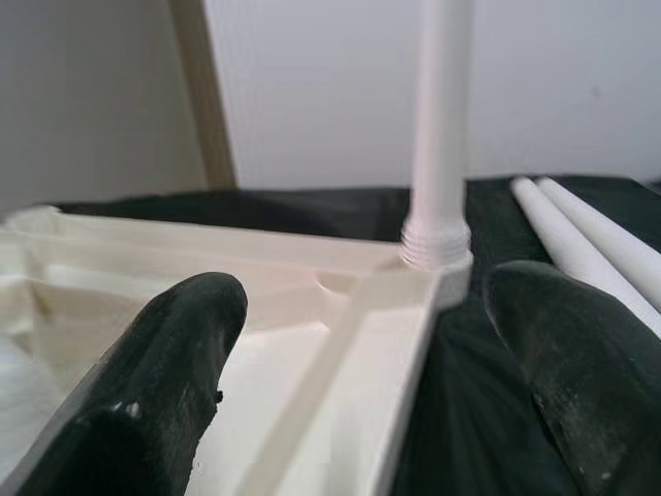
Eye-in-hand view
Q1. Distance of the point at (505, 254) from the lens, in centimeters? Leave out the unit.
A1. 35.2

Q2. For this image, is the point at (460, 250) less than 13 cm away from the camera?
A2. No.

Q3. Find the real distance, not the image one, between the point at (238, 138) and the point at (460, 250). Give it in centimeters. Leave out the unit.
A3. 41.9

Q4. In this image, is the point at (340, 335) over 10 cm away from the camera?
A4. Yes.

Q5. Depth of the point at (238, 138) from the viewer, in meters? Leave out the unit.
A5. 0.587

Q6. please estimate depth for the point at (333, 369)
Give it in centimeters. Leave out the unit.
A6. 21.6

